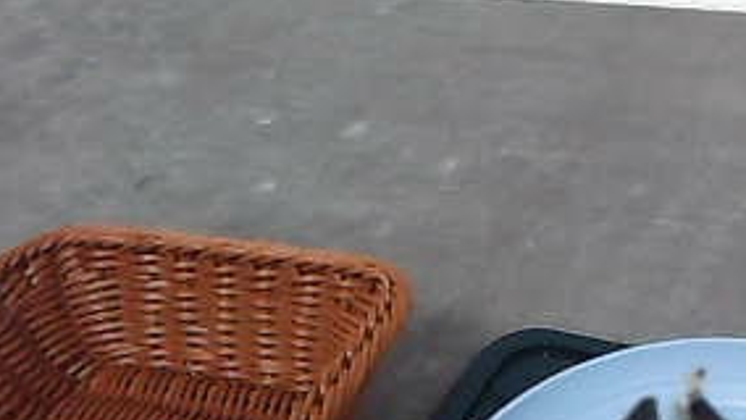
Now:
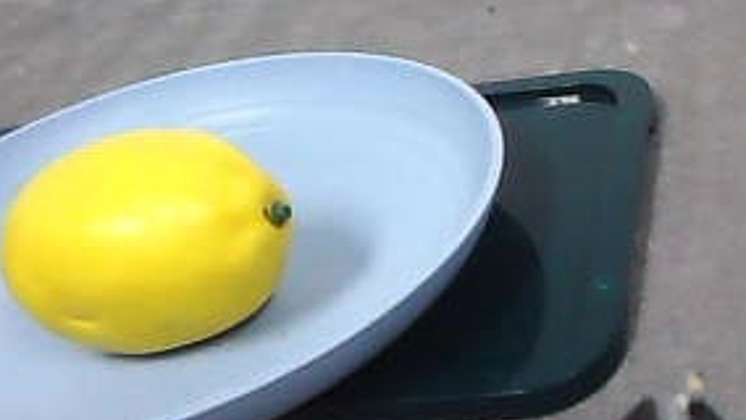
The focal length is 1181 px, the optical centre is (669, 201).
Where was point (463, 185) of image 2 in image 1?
out of view
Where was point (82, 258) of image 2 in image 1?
out of view
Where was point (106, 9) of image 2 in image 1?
[598, 190]
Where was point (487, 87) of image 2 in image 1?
out of view
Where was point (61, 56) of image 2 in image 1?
[565, 238]
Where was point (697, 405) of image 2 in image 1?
on the gripper
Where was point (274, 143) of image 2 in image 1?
out of view
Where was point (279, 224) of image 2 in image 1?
out of view
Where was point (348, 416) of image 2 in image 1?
out of view
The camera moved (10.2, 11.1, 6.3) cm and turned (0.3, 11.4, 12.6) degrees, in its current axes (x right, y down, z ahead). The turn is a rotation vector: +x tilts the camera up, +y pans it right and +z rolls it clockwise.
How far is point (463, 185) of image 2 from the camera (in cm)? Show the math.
In image 1: out of view, so can't triangulate
Depth ≈ 34.9 cm
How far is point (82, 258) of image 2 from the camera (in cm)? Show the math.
In image 1: out of view, so can't triangulate
Depth ≈ 30.0 cm
